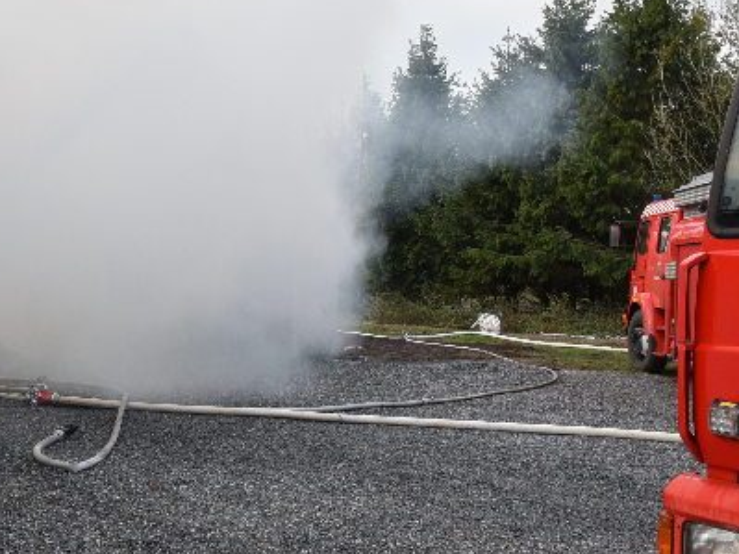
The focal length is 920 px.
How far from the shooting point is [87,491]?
5619 mm

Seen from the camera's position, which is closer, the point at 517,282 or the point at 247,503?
the point at 247,503

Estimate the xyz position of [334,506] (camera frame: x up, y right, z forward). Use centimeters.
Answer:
(-142, -22, 567)

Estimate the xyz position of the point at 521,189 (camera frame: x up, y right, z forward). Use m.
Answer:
(2.45, 4.22, 26.52)

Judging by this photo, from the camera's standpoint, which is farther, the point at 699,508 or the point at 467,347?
the point at 467,347

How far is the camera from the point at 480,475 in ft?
22.0

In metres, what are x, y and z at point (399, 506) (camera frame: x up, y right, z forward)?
(-1.43, 0.18, 5.76)

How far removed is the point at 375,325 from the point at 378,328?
4.98ft

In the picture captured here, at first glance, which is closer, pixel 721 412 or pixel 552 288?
pixel 721 412

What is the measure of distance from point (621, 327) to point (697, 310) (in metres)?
20.0

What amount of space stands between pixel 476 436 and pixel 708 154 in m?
14.7

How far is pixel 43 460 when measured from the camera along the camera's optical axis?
20.1 feet

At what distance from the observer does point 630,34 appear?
23803 millimetres

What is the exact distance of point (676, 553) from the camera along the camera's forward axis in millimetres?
2911

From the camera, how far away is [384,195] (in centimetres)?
2731

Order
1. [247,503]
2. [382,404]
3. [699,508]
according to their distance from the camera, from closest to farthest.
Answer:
[699,508]
[247,503]
[382,404]

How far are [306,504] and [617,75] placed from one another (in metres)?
20.8

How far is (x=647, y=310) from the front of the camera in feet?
41.7

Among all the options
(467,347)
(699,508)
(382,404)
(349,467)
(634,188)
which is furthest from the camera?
(634,188)

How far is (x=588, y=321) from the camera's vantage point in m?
22.9

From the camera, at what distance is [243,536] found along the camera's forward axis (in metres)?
4.99

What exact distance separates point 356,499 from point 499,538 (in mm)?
1023

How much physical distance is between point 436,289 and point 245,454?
20579 millimetres
